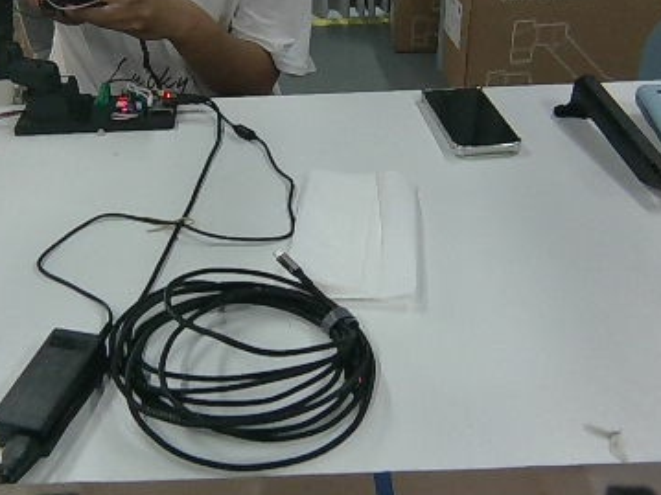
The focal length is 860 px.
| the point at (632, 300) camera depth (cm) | 77.2 |
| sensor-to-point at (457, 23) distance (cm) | 269.3 |
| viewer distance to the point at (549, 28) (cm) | 261.7 |
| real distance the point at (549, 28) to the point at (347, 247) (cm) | 201.5 |
